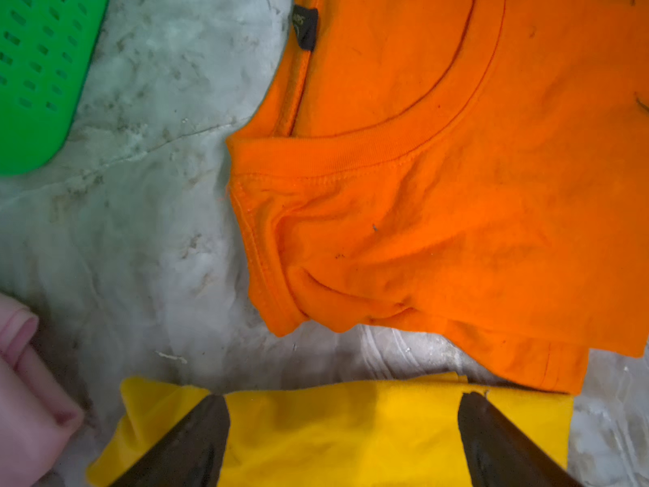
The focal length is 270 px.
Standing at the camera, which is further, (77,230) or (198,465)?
(77,230)

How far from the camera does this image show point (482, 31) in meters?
0.135

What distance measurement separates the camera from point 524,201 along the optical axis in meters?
0.133

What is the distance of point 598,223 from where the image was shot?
0.132 m

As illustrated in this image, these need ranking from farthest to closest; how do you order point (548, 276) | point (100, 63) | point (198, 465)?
point (100, 63) → point (548, 276) → point (198, 465)

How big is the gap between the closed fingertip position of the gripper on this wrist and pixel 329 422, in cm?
4.4

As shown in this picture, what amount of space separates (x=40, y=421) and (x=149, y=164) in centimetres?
12.8

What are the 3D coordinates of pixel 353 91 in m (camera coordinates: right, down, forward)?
(0.015, -0.072, 0.140)

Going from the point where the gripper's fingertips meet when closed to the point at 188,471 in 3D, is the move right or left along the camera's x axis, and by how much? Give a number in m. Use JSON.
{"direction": "left", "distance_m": 0.042}

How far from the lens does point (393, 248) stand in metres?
0.136

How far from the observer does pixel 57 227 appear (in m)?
0.153

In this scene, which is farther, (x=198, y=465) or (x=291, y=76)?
(x=291, y=76)

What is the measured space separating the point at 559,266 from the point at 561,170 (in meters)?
0.047

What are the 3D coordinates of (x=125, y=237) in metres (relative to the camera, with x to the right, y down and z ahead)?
(-0.103, -0.003, 0.152)

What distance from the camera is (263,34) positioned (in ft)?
0.495

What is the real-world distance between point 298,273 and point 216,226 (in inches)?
1.98

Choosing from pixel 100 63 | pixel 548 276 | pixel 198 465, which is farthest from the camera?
pixel 100 63

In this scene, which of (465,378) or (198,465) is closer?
(198,465)

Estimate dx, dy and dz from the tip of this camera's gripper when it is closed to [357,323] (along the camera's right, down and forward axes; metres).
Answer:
(0.010, -0.013, 0.048)

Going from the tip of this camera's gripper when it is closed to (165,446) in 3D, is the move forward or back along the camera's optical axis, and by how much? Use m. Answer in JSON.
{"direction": "back", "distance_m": 0.025}

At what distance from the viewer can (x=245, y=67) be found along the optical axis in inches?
5.94

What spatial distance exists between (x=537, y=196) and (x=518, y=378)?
0.298 ft

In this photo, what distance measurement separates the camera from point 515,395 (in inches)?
5.20

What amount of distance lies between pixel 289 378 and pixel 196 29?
18.1 cm

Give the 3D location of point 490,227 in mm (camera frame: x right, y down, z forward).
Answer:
(87, -7, 135)

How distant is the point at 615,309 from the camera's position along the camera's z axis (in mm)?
133

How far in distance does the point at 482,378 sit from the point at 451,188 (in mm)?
99
